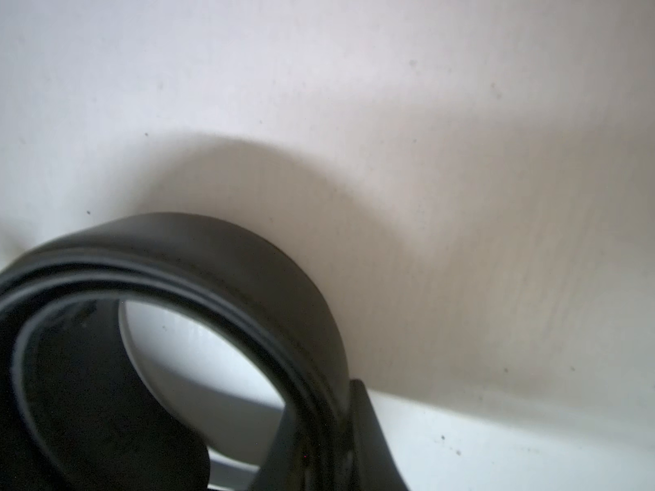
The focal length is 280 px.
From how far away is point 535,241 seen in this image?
0.08 meters

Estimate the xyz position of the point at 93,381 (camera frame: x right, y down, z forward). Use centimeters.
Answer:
(-9.6, 5.2, 11.2)

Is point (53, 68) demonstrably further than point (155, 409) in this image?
No

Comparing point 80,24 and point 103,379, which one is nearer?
point 80,24

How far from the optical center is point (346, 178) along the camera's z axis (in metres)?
0.08

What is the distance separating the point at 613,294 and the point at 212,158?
0.13 m

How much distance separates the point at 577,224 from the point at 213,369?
13.7 cm

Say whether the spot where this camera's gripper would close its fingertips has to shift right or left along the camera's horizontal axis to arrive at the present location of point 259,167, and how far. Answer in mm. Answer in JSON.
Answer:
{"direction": "left", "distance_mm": 20}

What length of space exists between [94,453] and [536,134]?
18.9 centimetres

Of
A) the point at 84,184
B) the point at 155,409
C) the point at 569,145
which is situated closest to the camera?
the point at 569,145

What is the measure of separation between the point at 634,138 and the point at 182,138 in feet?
0.42

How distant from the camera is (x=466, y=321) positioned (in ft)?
0.31

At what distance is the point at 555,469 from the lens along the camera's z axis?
0.10 metres

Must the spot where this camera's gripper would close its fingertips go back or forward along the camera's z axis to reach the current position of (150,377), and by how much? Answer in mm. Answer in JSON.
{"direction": "forward", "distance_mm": 28}

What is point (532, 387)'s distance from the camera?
0.10 meters

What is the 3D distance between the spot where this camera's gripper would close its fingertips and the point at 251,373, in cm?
3.6

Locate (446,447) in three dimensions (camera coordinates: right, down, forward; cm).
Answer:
(4.7, 7.4, 11.0)

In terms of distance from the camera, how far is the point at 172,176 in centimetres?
9.0

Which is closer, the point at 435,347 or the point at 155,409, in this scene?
the point at 435,347

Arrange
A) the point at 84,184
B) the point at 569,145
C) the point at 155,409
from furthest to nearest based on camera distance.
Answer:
the point at 155,409, the point at 84,184, the point at 569,145

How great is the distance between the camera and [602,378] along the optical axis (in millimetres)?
94

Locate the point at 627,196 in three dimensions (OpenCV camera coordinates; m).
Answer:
(0.082, -0.013, 0.077)

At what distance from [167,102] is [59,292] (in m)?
0.06

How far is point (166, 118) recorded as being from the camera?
85mm

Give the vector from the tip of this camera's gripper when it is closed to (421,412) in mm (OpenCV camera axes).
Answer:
(38, 11, 12)

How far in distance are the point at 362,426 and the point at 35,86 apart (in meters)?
0.14

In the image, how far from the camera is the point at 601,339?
0.295ft
